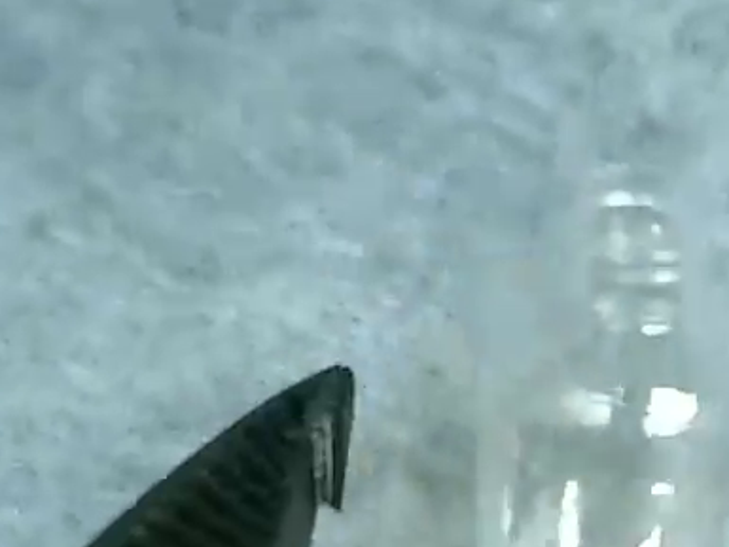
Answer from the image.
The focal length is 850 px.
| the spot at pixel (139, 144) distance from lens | 13.4cm |
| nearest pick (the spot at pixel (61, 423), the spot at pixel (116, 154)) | the spot at pixel (116, 154) |
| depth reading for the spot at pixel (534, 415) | 14.8cm |
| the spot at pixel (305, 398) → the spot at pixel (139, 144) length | 4.8cm |
